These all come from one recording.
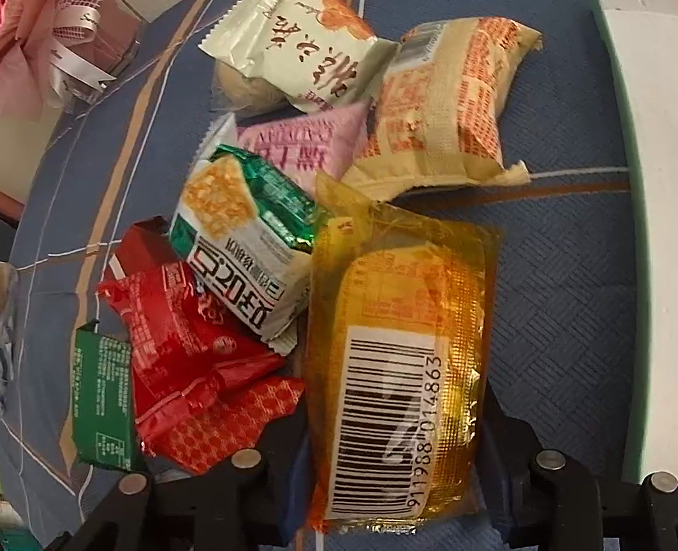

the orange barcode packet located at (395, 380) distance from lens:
9 cm
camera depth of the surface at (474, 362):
9 cm
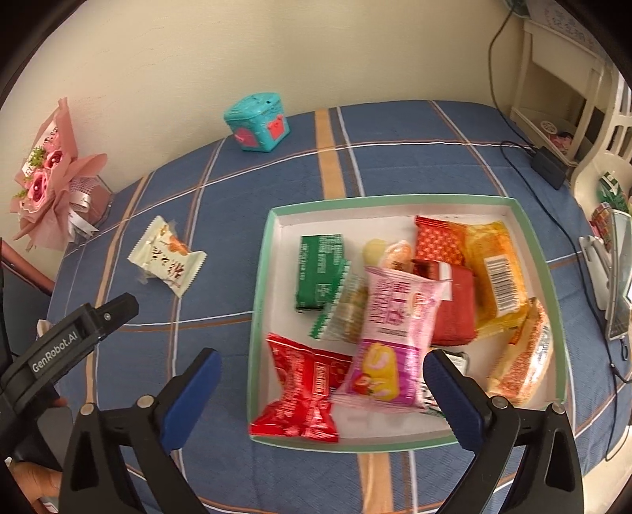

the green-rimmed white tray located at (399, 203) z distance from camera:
24 cm
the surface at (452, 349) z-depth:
18 cm
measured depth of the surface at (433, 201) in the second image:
23 cm
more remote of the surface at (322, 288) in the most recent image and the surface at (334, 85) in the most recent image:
the surface at (334, 85) in the most recent image
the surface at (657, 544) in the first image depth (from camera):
4 cm
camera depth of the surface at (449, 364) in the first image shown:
9 cm
